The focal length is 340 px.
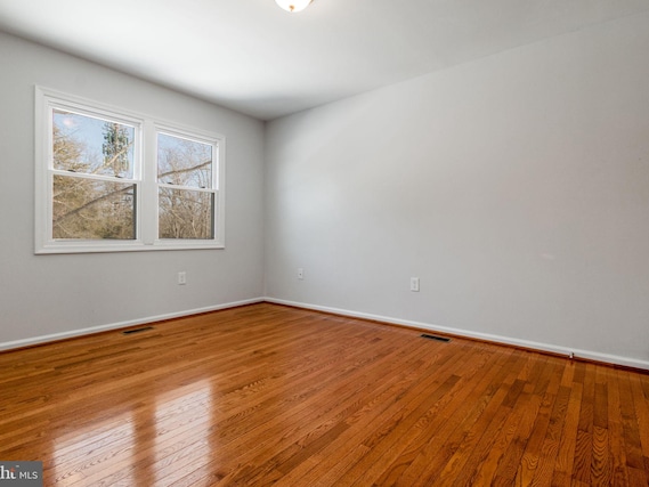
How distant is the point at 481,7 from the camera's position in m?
2.32

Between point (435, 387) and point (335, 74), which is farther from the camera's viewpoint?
point (335, 74)

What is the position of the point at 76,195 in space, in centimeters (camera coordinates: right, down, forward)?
(-224, -43, 311)

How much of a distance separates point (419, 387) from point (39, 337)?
3.05 meters

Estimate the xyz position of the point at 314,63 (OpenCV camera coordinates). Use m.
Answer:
(-0.09, -1.66, 3.13)

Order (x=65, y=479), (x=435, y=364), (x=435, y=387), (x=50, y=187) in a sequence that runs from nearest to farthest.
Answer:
(x=65, y=479) → (x=435, y=387) → (x=435, y=364) → (x=50, y=187)

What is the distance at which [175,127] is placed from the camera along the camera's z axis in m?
3.78

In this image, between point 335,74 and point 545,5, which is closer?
point 545,5

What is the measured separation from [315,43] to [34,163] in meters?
2.50

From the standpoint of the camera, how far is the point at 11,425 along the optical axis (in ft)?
5.35

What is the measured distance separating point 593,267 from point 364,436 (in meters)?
2.17

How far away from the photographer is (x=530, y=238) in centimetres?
276

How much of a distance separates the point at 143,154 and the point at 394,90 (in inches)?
106

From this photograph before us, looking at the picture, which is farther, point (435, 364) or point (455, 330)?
point (455, 330)

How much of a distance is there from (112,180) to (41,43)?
1.18 m

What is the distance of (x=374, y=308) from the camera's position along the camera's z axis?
3695 millimetres

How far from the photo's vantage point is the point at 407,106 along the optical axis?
3.43 meters

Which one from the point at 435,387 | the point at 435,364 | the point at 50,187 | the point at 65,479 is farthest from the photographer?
the point at 50,187

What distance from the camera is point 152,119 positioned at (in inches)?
141

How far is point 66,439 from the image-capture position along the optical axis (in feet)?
5.00

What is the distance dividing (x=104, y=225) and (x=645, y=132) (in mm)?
4500

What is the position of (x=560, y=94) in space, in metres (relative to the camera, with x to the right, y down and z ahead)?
(1.85, -1.17, 2.63)

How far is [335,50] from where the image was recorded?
2.90m
